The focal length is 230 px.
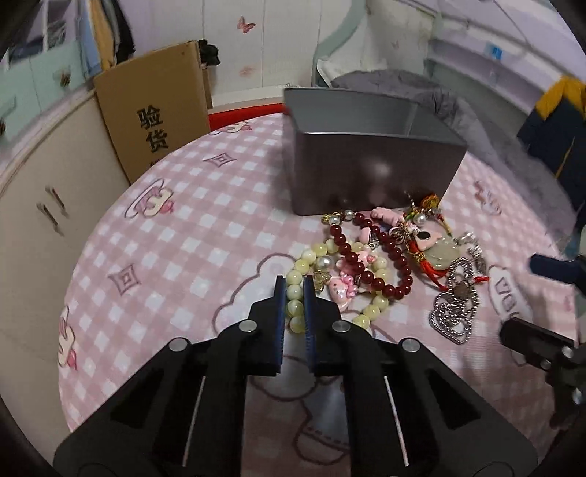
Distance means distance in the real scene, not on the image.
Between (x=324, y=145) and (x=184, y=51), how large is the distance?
2.744 feet

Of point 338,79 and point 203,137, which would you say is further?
point 338,79

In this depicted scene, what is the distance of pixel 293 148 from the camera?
0.136 metres

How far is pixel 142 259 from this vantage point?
136 mm

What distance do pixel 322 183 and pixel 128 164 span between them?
104.4 centimetres

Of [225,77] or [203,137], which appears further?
[225,77]

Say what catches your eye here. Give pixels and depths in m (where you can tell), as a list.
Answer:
- silver chain (454, 308)
- pink checked tablecloth (183, 239): 0.150 m
- dark red bead bracelet (391, 251)
- pale yellow-green bead bracelet (295, 294)
- cream cabinet (55, 220)
- grey open box (366, 173): 0.144 m

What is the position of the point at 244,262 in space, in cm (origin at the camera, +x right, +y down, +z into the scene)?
(-3.2, 2.3, 14.1)

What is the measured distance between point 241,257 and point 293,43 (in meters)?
1.644

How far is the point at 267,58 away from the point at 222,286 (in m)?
1.620

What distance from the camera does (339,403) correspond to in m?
0.087

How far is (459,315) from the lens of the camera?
0.115 m

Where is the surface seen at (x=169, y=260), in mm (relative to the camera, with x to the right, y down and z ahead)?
(-86, 23, 138)

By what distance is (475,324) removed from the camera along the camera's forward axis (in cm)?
10.9

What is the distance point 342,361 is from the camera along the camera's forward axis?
0.209 feet

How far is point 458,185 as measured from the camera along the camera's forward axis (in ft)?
0.677

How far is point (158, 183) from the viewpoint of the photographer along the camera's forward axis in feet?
0.618

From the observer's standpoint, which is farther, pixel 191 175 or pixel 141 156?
pixel 141 156
